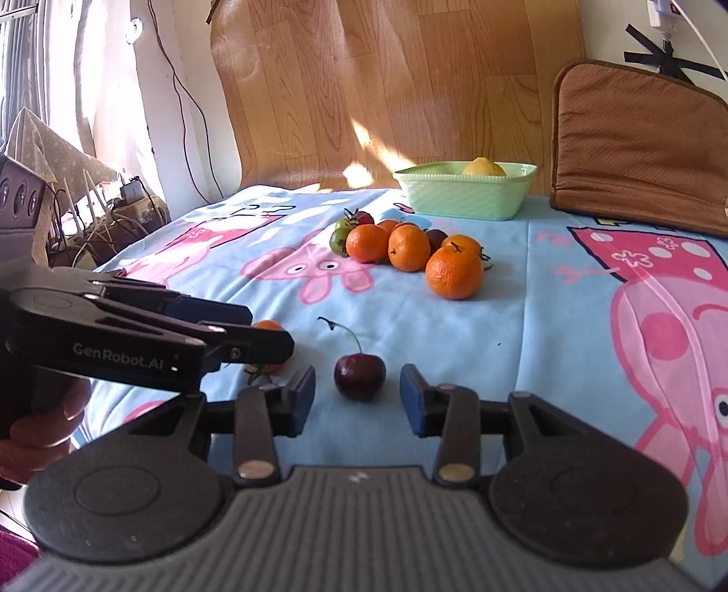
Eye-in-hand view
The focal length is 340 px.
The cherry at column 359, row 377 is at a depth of 15 cm.
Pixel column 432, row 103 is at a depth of 50 cm.
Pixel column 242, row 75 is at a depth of 62 cm.
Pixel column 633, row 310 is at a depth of 18 cm.
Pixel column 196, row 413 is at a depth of 7 cm.
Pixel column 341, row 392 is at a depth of 17 cm.
